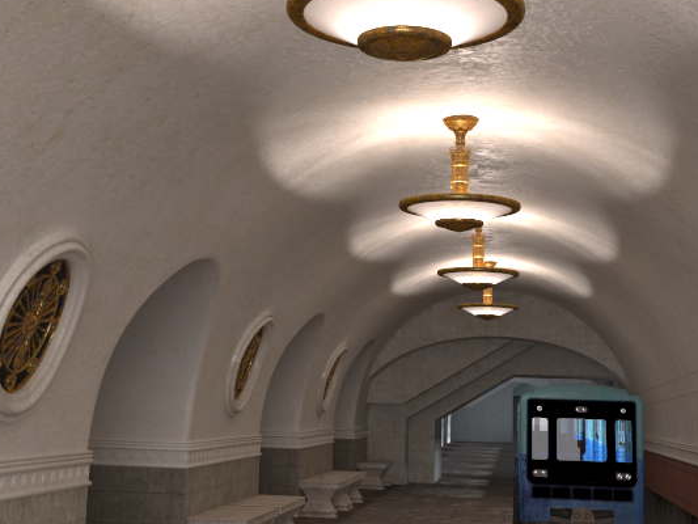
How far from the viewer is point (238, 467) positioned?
1368 cm

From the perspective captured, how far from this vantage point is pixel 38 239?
700cm

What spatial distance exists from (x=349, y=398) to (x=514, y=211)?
1421cm

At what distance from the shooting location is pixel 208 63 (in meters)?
6.92

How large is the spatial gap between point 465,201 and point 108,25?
4041 mm

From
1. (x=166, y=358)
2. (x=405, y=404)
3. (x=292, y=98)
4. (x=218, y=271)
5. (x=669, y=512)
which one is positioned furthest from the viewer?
(x=405, y=404)

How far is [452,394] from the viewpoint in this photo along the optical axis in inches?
1029

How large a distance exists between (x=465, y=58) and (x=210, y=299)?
4.18m

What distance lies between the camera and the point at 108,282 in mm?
8377

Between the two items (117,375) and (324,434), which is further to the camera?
(324,434)

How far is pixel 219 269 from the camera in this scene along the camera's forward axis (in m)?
10.7

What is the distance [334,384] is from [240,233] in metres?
9.50

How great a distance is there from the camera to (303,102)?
27.5ft

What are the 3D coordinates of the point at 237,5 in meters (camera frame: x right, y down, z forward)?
(-0.62, -1.41, 6.34)

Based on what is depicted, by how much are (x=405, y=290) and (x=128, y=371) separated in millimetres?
8855

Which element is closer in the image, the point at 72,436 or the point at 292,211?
the point at 72,436

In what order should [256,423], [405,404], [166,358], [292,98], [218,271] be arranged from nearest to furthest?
[292,98] < [218,271] < [166,358] < [256,423] < [405,404]

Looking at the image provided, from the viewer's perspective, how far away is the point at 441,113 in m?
9.49

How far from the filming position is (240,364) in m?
13.1

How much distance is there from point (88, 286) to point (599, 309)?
13.4m

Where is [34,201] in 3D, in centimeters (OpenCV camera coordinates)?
(-181, -35, 668)

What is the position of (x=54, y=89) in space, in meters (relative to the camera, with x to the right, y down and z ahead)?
(-1.53, -0.89, 5.99)

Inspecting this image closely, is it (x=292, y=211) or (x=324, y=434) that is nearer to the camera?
(x=292, y=211)
